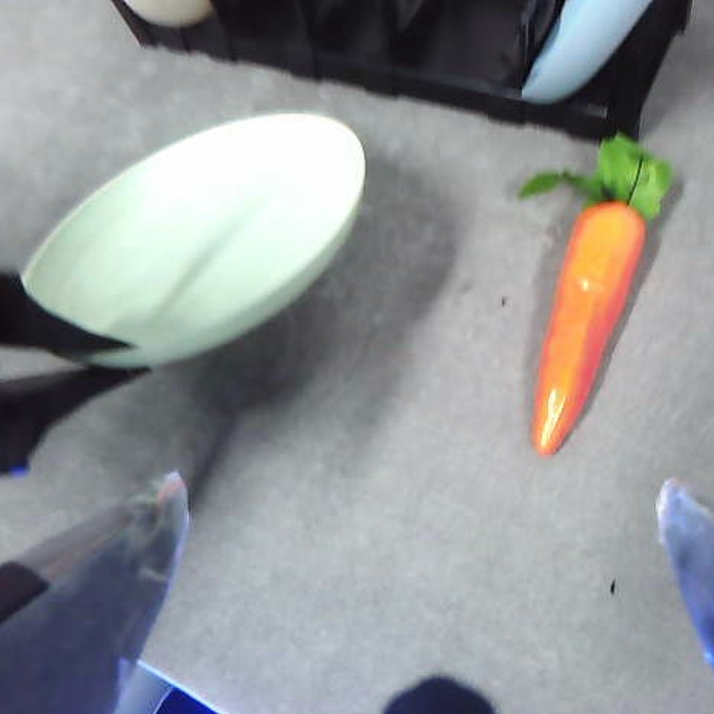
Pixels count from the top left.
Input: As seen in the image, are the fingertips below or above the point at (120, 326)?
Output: Below.
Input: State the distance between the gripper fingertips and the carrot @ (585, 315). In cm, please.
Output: 24.3 cm.
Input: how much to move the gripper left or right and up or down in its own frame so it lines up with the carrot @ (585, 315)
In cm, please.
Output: Right by 8.2 cm and down by 3.2 cm.
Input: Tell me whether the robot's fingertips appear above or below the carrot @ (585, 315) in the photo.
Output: Below.
